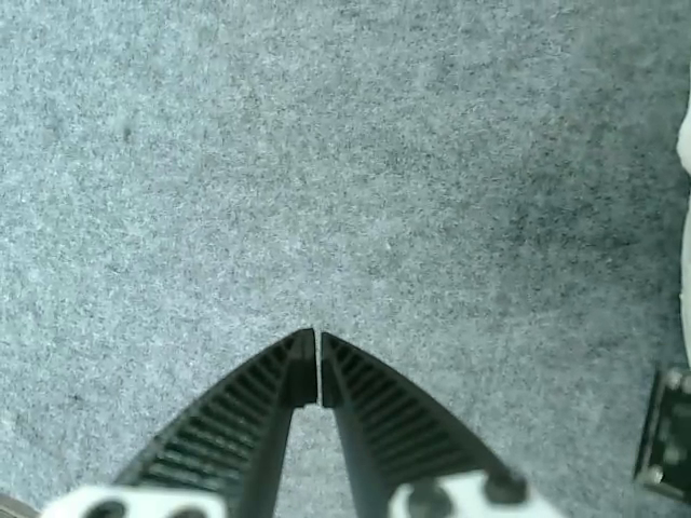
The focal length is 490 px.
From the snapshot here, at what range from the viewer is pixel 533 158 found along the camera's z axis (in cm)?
22.6

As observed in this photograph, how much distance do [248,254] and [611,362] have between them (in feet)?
0.600

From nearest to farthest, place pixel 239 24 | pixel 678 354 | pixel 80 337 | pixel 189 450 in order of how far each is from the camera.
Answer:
pixel 189 450 < pixel 678 354 < pixel 239 24 < pixel 80 337

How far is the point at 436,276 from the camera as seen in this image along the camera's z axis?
0.237m

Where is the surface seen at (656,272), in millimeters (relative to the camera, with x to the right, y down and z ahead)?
(137, 6, 214)

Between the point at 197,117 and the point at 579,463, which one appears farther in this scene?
the point at 197,117

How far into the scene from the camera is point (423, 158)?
239 millimetres

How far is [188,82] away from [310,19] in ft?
0.247

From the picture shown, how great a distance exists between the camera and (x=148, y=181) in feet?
0.908

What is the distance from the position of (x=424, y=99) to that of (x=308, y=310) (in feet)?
0.395

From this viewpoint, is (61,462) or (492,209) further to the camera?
(61,462)

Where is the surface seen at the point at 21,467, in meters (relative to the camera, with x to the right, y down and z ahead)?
(-0.198, 0.128, 0.298)

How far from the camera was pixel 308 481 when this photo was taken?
254 millimetres

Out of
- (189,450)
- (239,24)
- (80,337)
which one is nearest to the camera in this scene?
(189,450)

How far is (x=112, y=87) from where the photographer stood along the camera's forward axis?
11.12 inches

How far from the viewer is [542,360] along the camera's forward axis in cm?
22.6

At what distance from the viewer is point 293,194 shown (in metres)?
0.256

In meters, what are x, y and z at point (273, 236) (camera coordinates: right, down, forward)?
(-0.037, -0.012, 0.258)

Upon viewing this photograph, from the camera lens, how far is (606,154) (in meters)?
0.219

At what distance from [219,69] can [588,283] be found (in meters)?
0.216

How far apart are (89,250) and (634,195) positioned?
11.32 inches

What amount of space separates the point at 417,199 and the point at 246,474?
17.7 centimetres
